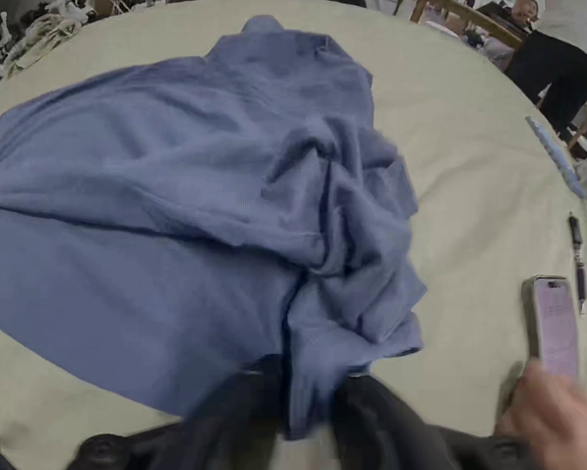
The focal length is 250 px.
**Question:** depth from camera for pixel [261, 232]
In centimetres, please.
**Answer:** Pixel [261, 232] sits about 11.4 cm away.

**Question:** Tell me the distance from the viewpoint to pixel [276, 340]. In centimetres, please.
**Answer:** Estimated at 10.3 cm.

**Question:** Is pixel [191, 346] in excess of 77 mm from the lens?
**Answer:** yes

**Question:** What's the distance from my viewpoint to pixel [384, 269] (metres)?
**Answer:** That's 0.103 m.

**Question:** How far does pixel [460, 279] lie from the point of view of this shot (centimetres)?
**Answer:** It's roughly 14.3 cm from the lens.

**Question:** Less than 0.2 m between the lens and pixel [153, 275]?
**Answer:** yes

